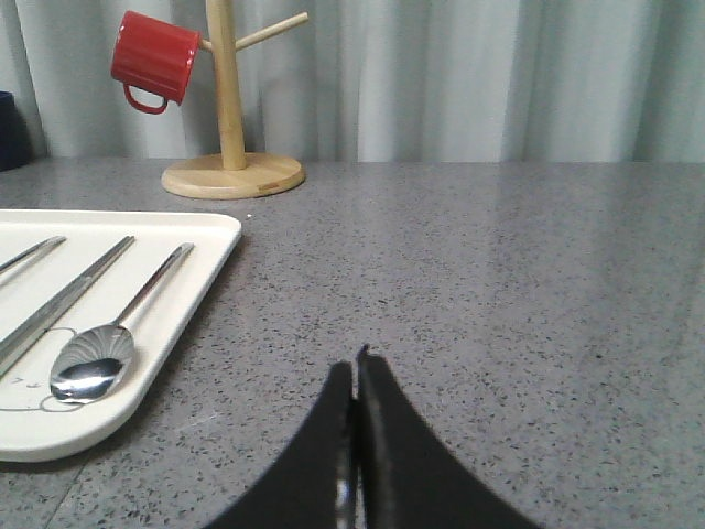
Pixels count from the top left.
- measured depth of the spot at pixel [74, 53]: 63.6 cm
- the spot at pixel [311, 64] z-depth: 63.0 cm
- measured depth of the spot at pixel [169, 225]: 44.9 cm
- larger camera distance the spot at pixel [375, 237] or the spot at pixel [473, 332]: the spot at pixel [375, 237]
